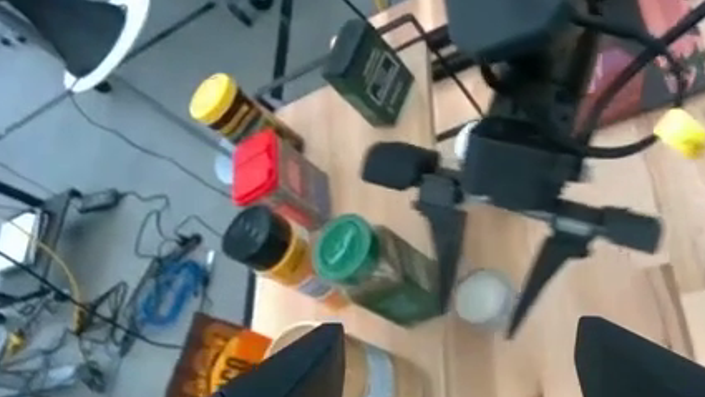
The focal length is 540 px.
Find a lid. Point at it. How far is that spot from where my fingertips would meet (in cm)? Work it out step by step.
Where the fingertips would meet: at (469, 345), depth ≈ 11.0 cm
Lid: at (257, 236), depth ≈ 37.0 cm
Forward = object depth - fingertip depth = 37.0 - 11.0 = 26.0 cm
Right of the fingertips ≈ -12.1 cm
Down from the fingertips ≈ -2.9 cm
Total distance = √(forward² + right² + down²) = √(26.0² + (-12.1)² + (-2.9)²) = 28.8 cm
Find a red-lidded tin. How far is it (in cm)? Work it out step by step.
Position in the image: (279, 181)
Opposite edges: (232, 158), (329, 193)
Size in the image = √((329 - 232)² + (193 - 158)²) = 103 px
True size ≈ 9.1 cm
Distance = focal length × true size / size in the image = 540 × 9.1 / 103 = 47.7 cm
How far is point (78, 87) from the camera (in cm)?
168.0
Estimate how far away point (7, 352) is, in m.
2.56
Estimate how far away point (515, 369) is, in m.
0.51
